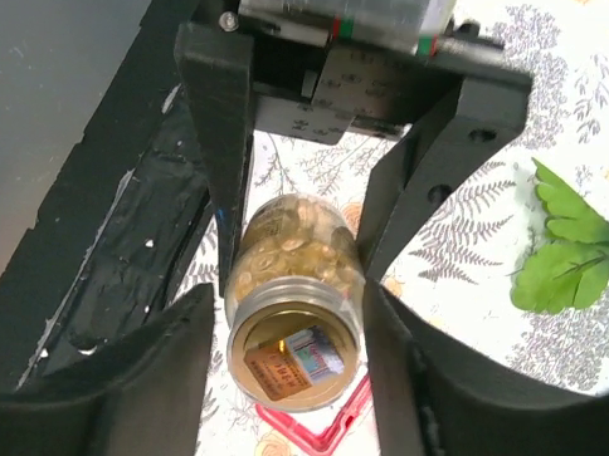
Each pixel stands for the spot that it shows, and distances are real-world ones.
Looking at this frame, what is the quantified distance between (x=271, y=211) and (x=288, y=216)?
1.1 cm

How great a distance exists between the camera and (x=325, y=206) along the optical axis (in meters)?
0.214

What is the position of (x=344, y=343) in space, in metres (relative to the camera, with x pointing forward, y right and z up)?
(0.142, 0.011, -0.033)

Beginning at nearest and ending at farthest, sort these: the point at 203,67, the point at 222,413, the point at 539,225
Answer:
the point at 203,67 → the point at 222,413 → the point at 539,225

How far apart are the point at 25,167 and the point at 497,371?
1.379 ft

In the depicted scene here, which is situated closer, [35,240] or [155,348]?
[155,348]

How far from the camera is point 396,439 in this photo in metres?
0.100

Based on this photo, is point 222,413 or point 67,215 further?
point 67,215

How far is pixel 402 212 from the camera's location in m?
0.181

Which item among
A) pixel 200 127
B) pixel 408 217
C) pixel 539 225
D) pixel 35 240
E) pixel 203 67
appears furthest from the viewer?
pixel 539 225

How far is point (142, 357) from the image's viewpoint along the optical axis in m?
0.088

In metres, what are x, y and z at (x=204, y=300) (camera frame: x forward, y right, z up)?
(0.128, -0.026, -0.019)

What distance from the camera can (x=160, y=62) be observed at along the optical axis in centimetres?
43.6

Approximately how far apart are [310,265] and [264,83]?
71mm

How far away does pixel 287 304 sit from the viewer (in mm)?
139

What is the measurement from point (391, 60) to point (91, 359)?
4.32 inches

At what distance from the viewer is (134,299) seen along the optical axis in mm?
381

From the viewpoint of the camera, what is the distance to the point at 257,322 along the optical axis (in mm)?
140

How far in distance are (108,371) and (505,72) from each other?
0.127 metres

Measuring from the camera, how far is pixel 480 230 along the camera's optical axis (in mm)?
409

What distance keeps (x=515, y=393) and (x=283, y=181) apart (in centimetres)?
35.0

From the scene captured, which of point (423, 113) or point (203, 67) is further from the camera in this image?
point (423, 113)

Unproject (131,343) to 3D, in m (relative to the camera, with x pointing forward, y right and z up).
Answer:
(0.095, -0.034, -0.022)
